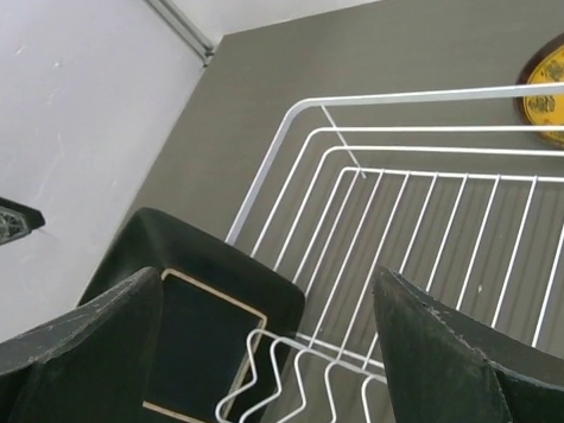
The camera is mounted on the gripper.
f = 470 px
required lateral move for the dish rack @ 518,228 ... Right
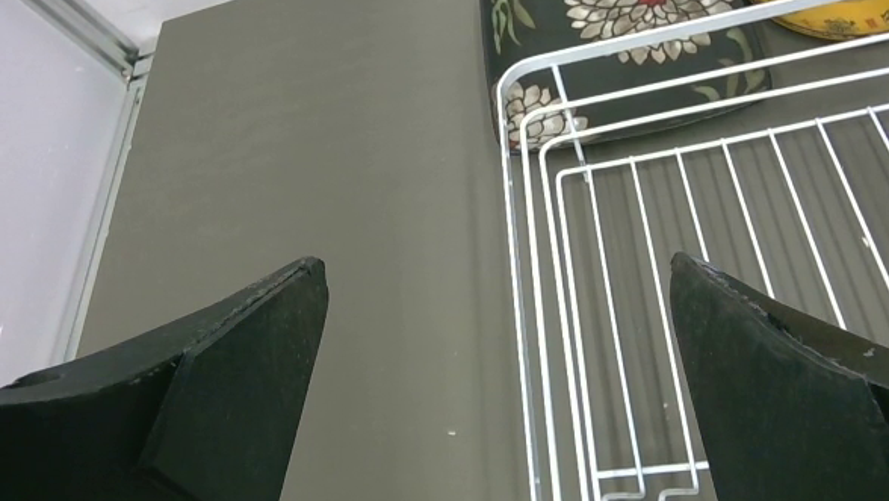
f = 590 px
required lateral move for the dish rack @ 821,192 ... Right
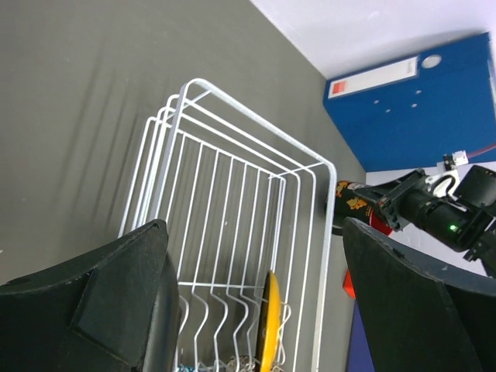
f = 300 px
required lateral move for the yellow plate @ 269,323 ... Right
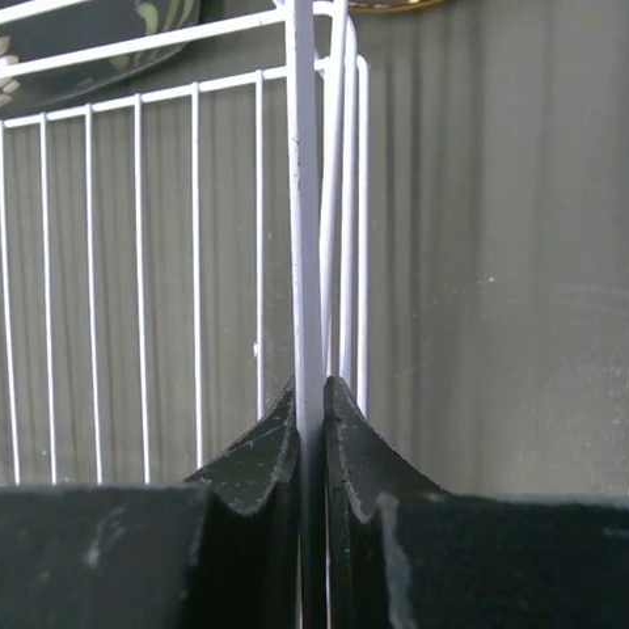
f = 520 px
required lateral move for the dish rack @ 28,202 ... Left
